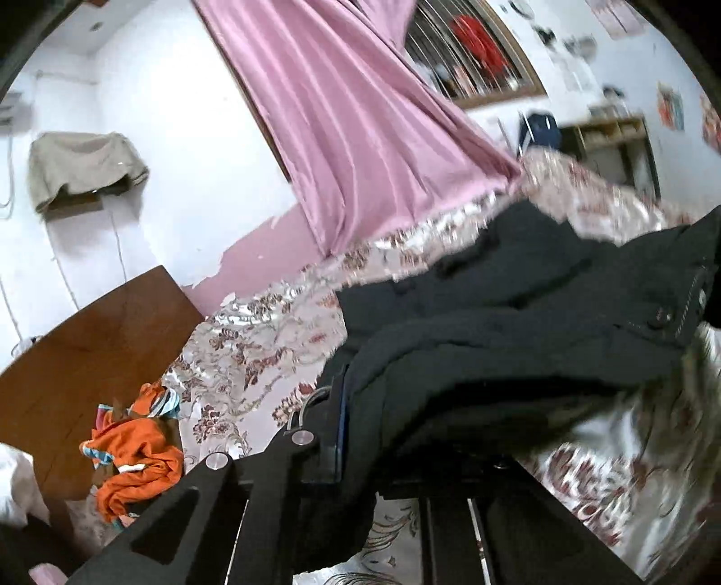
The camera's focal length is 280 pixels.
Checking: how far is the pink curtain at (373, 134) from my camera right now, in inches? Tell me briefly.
Seen from the camera, the pink curtain at (373, 134) lies at a depth of 45.7 inches.
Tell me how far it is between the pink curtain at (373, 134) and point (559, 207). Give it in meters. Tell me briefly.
Taking depth into account, the pink curtain at (373, 134) and point (559, 207) are 0.913 meters apart.
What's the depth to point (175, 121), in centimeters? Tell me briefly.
Point (175, 121) has a depth from the camera of 106.3 centimeters.
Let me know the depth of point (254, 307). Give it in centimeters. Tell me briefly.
From the viewpoint of this photo, point (254, 307) is 119.8 centimeters away.
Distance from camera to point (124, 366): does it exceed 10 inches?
yes
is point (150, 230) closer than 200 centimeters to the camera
yes
